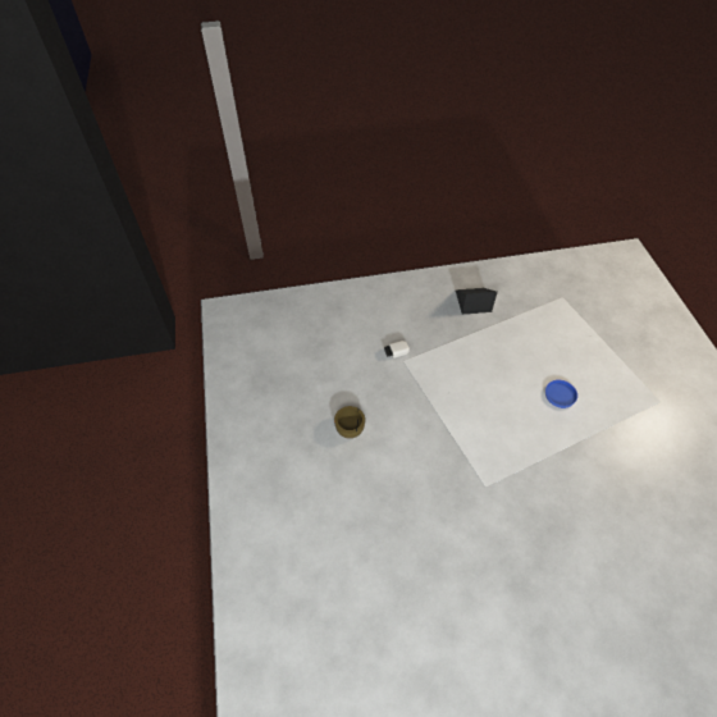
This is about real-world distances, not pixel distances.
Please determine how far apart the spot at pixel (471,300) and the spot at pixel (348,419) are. 30.8 cm
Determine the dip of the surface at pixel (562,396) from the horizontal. 1°
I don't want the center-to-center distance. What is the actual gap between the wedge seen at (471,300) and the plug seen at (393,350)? 12.7 cm
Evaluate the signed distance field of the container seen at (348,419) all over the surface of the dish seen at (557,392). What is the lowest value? 29.6 cm
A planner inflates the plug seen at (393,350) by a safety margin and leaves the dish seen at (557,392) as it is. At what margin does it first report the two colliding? 23.0 cm
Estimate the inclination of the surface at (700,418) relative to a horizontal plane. 0°
